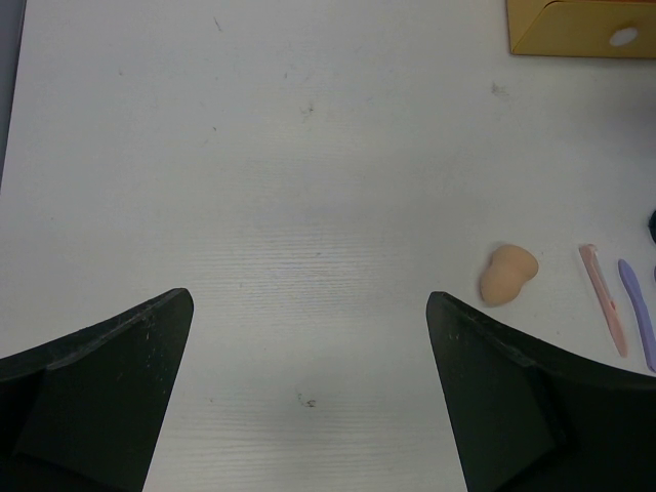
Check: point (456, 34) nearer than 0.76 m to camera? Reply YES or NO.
YES
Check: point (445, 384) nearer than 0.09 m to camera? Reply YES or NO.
NO
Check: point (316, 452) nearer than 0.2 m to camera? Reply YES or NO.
NO
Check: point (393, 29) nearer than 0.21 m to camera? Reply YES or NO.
NO
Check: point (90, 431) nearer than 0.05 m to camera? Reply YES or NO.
NO
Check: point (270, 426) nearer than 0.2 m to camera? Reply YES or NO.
NO
